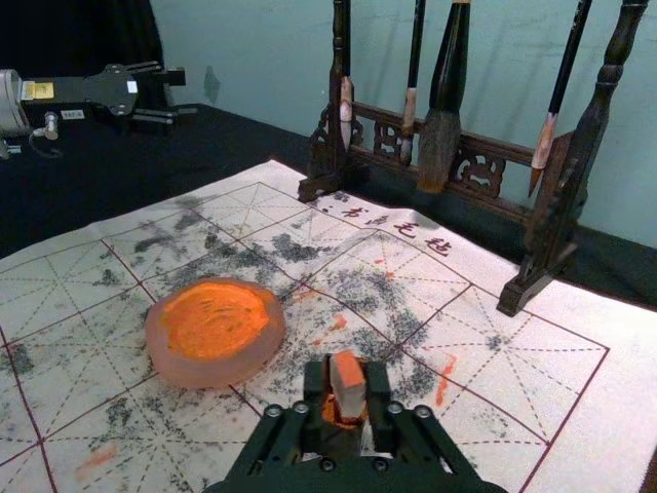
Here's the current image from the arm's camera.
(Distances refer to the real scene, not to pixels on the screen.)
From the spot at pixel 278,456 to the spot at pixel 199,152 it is 56.2 cm.
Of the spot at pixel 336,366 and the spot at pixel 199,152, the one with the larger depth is the spot at pixel 199,152.
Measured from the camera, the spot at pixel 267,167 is 54.9 cm away.
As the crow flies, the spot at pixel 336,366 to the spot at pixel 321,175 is 33.0 cm.
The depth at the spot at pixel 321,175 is 45.9 cm.
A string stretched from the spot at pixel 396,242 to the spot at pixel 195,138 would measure 44.6 cm.
